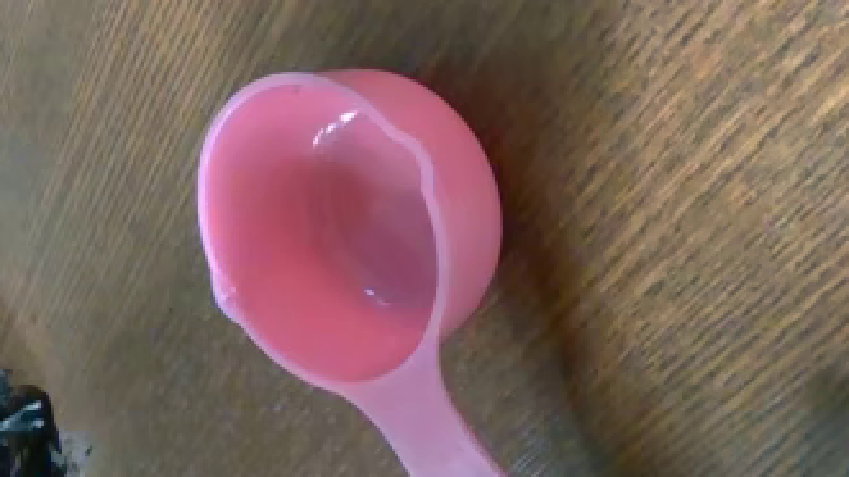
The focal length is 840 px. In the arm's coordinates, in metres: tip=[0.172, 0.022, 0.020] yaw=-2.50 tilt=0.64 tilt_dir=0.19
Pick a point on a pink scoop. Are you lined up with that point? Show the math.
Pink scoop: at (350, 196)
Going straight down, the gripper lands at: (590, 342)
Gap right in the image ≈ -0.039 m
Gap up in the image ≈ 0.018 m
Image right, in the arm's axes = (cos(yaw), sin(yaw)) = (cos(-2.50), sin(-2.50)) = (-0.801, -0.598)
Image up, in the arm's axes = (-sin(yaw), cos(yaw)) = (0.598, -0.801)
Move = gap right × image right + gap up × image up = -0.039 × (-0.801, -0.598) + 0.018 × (0.598, -0.801) = (0.042, 0.009) m
Goal = tip + move = (0.172, 0.022) + (0.042, 0.009) = (0.214, 0.031) m
Length of the move = √(0.042² + 0.009²) = 0.043 m
Lined up (within 0.02 m)? 0.043 ≥ 0.02, so no
